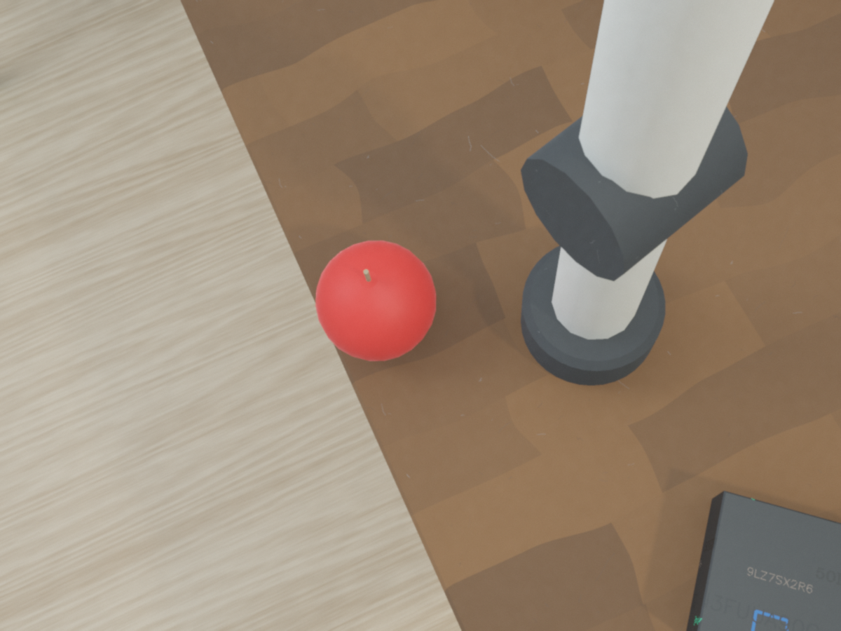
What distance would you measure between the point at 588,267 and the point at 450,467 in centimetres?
16.4

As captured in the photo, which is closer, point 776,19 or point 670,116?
point 670,116

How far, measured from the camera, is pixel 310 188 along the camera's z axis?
52.8 centimetres

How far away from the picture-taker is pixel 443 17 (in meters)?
0.563

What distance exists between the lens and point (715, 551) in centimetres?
41.3

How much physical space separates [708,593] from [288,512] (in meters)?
0.788

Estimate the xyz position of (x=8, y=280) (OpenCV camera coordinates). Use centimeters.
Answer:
(-59.0, -5.1, 127.3)

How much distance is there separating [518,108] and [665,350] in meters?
0.172

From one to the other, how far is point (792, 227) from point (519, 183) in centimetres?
15.4

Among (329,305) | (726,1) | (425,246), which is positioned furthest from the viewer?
(425,246)

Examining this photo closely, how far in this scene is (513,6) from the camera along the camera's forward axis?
1.842 feet

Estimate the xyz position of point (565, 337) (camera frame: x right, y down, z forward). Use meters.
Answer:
(0.073, 0.011, 0.447)

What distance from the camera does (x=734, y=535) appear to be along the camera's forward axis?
415mm

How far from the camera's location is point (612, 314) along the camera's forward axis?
41.2cm

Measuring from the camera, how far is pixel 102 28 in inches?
55.74

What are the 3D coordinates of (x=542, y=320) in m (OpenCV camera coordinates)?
(0.062, 0.002, 0.451)

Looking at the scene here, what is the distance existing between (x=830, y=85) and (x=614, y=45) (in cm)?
34.4

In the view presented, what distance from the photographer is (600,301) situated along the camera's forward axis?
1.301 ft

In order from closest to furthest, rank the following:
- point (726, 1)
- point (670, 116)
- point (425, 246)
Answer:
1. point (726, 1)
2. point (670, 116)
3. point (425, 246)

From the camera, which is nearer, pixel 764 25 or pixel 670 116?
pixel 670 116

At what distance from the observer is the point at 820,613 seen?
0.401 metres

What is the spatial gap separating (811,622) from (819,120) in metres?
0.283
